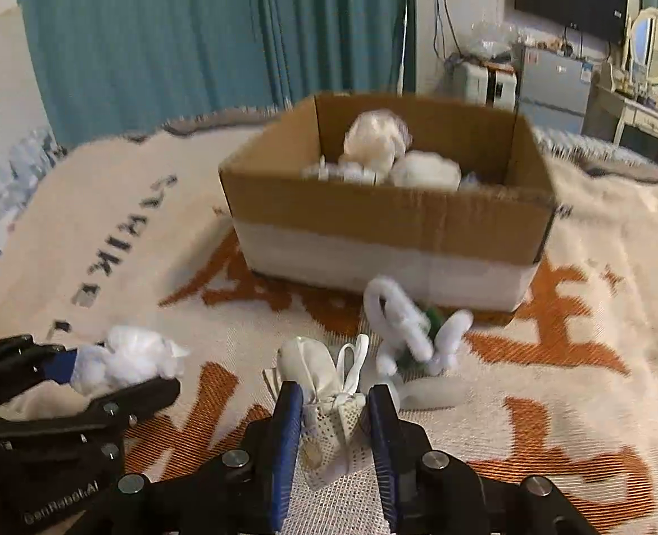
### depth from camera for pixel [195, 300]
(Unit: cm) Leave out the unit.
29.0

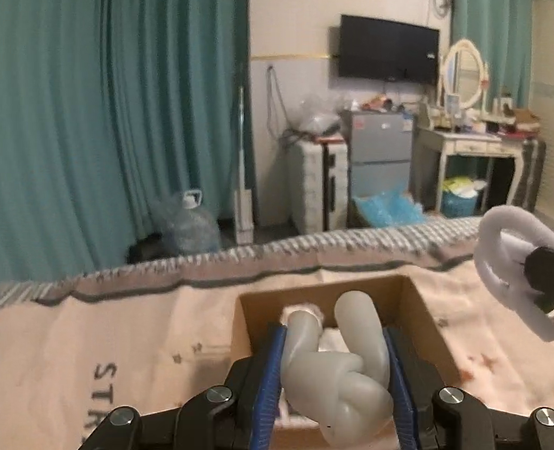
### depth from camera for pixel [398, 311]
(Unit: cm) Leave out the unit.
41.1

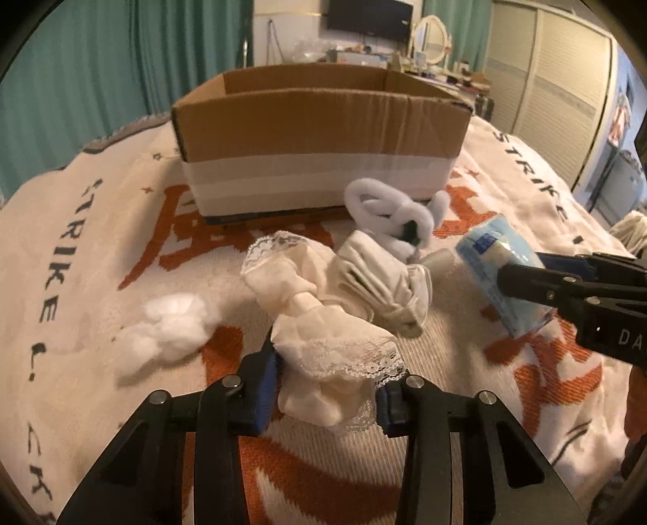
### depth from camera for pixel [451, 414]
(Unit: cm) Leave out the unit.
5.9

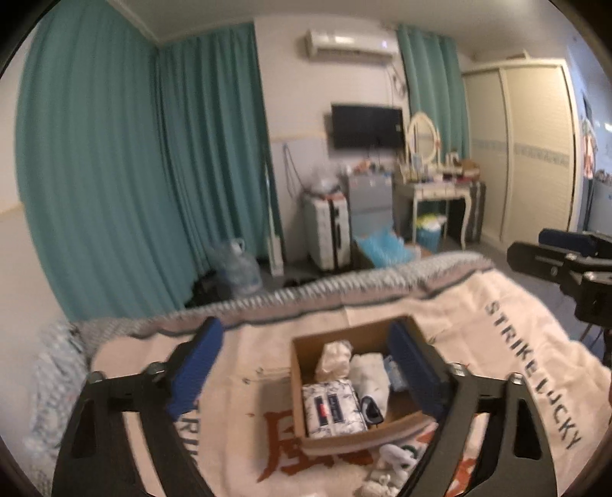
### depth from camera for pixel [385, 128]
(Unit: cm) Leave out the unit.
187.2

